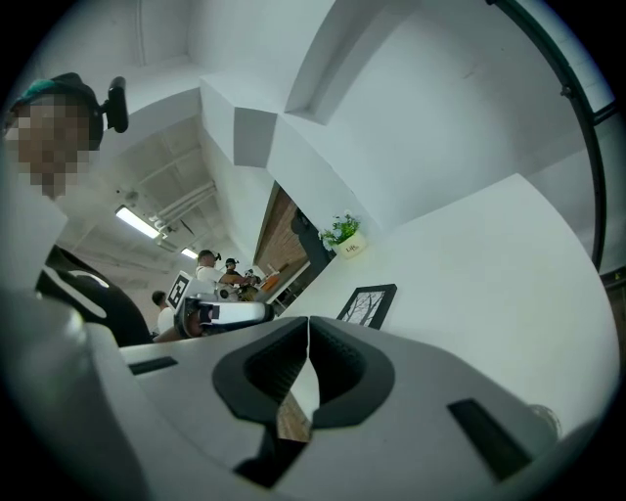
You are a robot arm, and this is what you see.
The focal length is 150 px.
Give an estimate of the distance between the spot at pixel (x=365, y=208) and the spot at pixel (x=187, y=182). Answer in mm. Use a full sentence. A string stretched from the spot at pixel (x=365, y=208) to the spot at pixel (x=187, y=182) would measure 3157 mm.
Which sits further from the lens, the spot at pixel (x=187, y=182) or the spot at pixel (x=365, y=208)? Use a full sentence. From the camera's viewpoint, the farther of the spot at pixel (x=365, y=208) and the spot at pixel (x=187, y=182) is the spot at pixel (x=187, y=182).
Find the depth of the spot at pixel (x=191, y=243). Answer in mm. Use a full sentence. Measured from the camera, the spot at pixel (x=191, y=243) is 3486 mm away.
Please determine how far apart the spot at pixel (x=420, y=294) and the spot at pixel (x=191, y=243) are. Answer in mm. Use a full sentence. The 3D distance between the spot at pixel (x=420, y=294) and the spot at pixel (x=191, y=243) comes to 4881 mm.
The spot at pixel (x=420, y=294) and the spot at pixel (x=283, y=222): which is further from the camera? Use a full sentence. Measured from the camera, the farther of the spot at pixel (x=420, y=294) and the spot at pixel (x=283, y=222) is the spot at pixel (x=283, y=222).
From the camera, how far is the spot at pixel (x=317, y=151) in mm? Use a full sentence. From the viewpoint of this photo, the spot at pixel (x=317, y=151) is 553 mm away.
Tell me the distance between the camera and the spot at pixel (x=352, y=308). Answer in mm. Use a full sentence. The camera is separated from the spot at pixel (x=352, y=308) by 315 mm.
